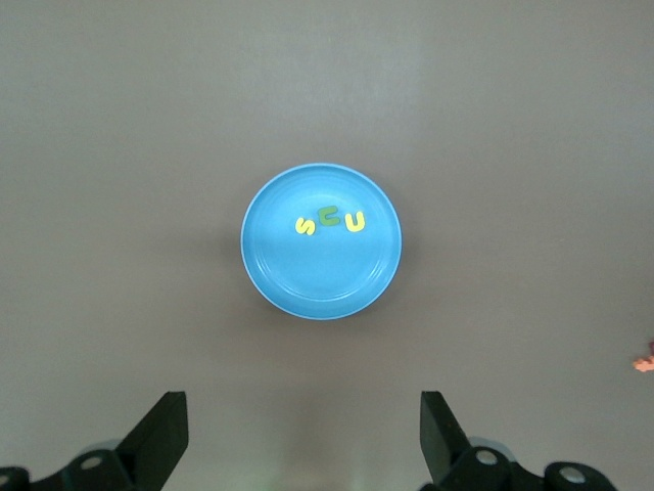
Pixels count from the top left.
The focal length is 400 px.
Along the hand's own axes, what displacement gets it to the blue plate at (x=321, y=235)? left: 0.2 centimetres, up: 5.0 centimetres and forward: 34.5 centimetres
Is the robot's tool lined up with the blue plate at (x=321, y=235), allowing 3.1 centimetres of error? no
